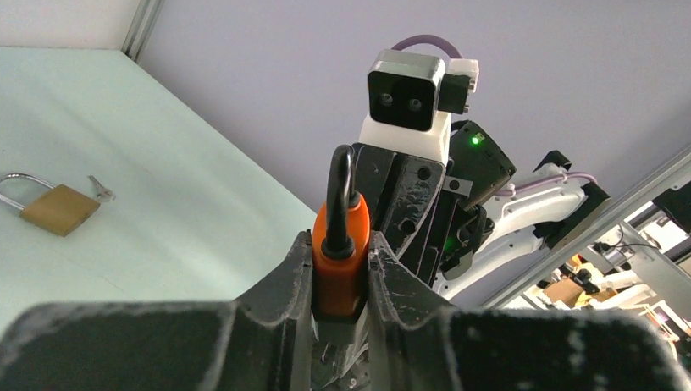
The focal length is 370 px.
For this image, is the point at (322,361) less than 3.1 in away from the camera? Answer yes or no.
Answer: no
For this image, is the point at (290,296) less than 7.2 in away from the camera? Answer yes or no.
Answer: yes
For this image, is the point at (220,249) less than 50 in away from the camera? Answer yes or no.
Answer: yes
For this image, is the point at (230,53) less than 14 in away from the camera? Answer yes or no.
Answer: no
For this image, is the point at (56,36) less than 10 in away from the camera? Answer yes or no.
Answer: no
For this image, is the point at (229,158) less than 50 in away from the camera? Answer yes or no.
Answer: yes
